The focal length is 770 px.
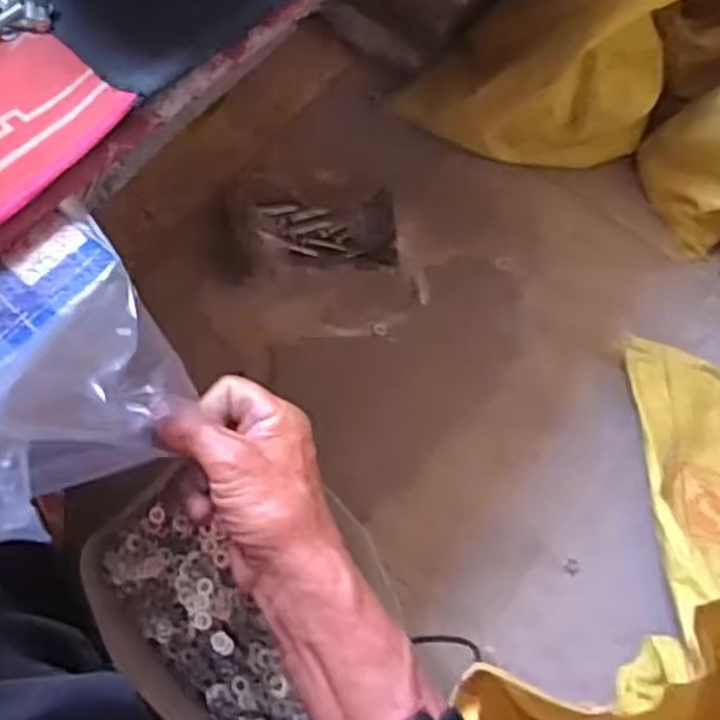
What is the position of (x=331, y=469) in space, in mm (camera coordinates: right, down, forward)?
(-36, 110, 854)

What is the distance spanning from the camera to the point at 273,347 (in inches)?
33.54

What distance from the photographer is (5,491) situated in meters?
0.34

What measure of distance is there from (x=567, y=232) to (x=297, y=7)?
0.66m

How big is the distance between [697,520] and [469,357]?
26.8cm

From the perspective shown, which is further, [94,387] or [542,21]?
[542,21]

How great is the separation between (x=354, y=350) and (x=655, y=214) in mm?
457

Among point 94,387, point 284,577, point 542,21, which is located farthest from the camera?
point 542,21

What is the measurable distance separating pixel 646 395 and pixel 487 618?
29.5 cm

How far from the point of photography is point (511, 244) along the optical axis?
1.02 m

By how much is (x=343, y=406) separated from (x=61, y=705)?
0.56 metres

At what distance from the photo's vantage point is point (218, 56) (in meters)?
0.43

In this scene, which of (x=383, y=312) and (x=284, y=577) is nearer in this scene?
(x=284, y=577)

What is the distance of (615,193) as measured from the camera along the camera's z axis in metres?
1.07

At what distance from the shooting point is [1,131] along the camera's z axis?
0.37 meters

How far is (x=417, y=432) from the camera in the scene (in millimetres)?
889

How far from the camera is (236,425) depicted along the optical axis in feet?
1.48

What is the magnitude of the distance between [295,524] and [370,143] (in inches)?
27.50

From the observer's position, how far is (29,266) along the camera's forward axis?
1.203 feet

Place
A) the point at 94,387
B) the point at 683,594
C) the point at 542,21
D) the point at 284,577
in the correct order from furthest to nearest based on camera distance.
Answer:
1. the point at 542,21
2. the point at 683,594
3. the point at 284,577
4. the point at 94,387

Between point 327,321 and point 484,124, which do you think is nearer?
point 327,321

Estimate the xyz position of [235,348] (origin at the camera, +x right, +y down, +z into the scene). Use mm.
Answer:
(-138, -15, 842)

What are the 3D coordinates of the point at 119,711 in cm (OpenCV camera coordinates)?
(-10.5, 14.8, 34.7)
